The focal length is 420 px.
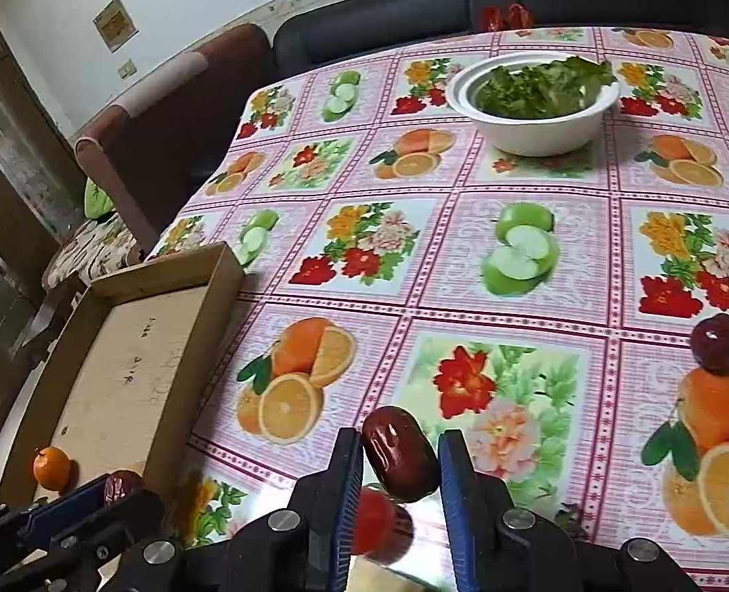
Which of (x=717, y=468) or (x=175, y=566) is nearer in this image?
(x=175, y=566)

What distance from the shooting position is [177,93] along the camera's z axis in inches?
50.38

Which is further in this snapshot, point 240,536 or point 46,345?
point 46,345

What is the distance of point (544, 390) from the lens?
0.616 ft

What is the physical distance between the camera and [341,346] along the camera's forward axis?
0.26 meters

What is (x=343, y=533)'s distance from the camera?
0.08 meters

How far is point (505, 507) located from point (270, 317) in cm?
24.4

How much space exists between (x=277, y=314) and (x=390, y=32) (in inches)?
53.39

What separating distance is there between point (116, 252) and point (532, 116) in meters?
1.81

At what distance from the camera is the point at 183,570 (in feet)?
0.21

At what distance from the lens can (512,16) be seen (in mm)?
985

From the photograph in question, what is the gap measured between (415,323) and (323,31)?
1526 mm

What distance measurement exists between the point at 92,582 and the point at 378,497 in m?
0.12

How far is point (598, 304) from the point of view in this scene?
0.21 m

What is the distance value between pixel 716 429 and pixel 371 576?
16.9 cm

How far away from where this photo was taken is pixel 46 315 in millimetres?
1450

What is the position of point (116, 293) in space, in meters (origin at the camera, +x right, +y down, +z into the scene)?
(-0.265, -0.008, 0.389)

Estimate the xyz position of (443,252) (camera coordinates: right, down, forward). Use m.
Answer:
(0.053, -0.030, 0.278)

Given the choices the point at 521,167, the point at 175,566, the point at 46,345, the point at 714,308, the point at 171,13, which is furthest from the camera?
the point at 171,13

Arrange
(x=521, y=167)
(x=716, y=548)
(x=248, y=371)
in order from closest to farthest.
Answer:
(x=716, y=548) < (x=248, y=371) < (x=521, y=167)

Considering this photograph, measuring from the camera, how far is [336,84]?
0.49 metres

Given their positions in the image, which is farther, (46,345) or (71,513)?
(46,345)

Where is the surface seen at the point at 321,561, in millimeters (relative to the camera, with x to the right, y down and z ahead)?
(-9, 49, 67)
